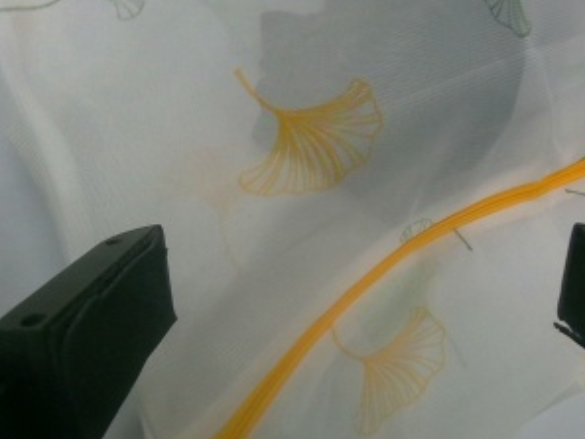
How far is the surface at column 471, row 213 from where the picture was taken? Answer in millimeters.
219
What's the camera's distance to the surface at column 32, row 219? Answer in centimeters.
16.8
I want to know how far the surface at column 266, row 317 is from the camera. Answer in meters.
0.179
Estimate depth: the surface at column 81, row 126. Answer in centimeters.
18.0
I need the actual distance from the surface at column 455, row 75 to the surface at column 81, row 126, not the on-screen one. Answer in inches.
7.8
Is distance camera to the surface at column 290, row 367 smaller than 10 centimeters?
Nope
